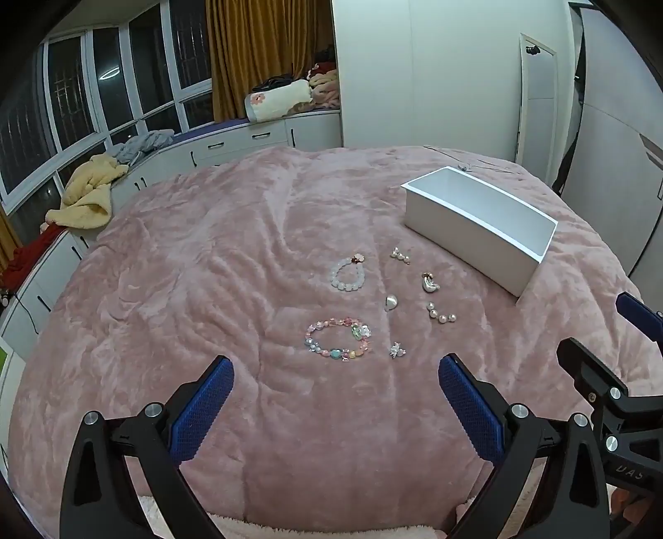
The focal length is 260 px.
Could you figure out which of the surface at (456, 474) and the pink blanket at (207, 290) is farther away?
pink blanket at (207, 290)
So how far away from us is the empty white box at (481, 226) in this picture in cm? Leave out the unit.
35.3
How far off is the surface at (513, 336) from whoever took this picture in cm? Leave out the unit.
32.0
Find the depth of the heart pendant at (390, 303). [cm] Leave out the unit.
37.3
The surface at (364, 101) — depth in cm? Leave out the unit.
110.0
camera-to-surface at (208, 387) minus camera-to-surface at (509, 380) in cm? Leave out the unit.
-19.9
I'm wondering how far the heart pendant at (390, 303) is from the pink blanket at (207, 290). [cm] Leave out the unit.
28.3
